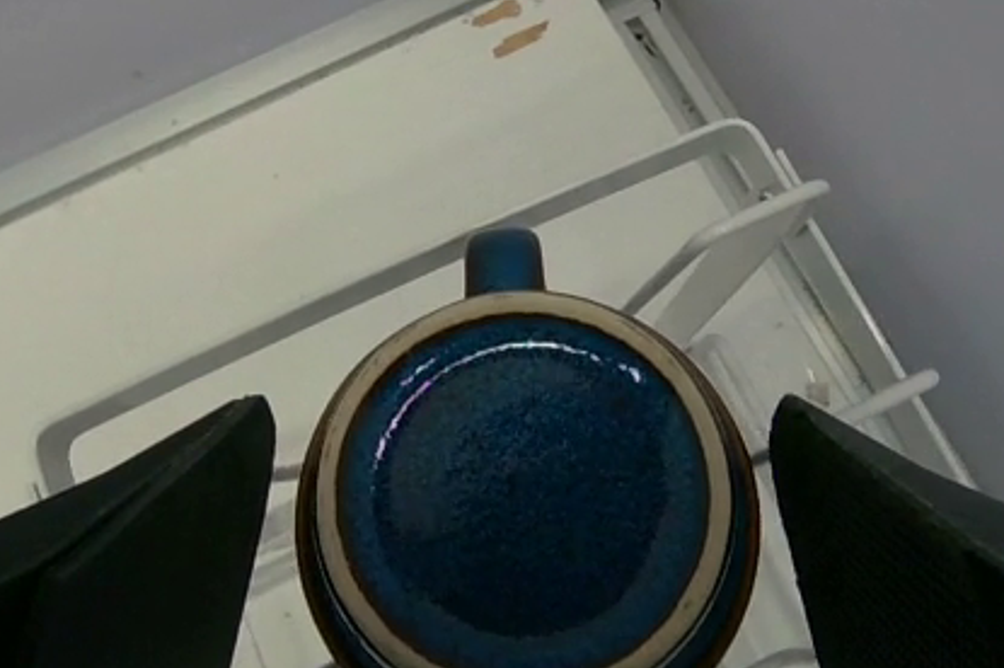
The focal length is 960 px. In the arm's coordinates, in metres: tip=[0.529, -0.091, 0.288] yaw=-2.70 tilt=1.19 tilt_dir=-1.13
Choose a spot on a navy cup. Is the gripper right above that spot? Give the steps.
Navy cup: at (531, 526)
Going straight down, the gripper lands at: (513, 386)
Error right in the image ≈ 0.003 m
Error up in the image ≈ -0.022 m
Image right, in the arm's axes = (cos(yaw), sin(yaw)) = (cos(-2.70), sin(-2.70)) = (-0.904, -0.427)
Image up, in the arm's axes = (-sin(yaw), cos(yaw)) = (0.427, -0.904)
Move = error right × image right + error up × image up = 0.003 × (-0.904, -0.427) + (-0.022) × (0.427, -0.904) = (-0.012, 0.019) m
New position = tip + move = (0.529, -0.091) + (-0.012, 0.019) = (0.517, -0.072) m
Length of the move = √((-0.012)² + 0.019²) = 0.022 m
Lined up (within 0.02 m)? 0.022 ≥ 0.02, so no
